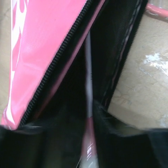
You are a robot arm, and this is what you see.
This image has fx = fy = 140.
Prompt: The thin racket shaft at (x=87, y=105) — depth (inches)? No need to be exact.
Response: about 6 in

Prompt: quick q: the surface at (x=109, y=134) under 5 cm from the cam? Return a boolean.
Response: false

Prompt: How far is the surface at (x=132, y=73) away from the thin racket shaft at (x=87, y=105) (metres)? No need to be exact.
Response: about 0.06 m

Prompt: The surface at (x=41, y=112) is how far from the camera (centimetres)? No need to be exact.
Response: about 10 cm

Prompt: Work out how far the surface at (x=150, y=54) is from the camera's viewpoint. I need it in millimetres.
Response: about 153 mm

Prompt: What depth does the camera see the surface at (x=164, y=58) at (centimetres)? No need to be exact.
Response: about 15 cm

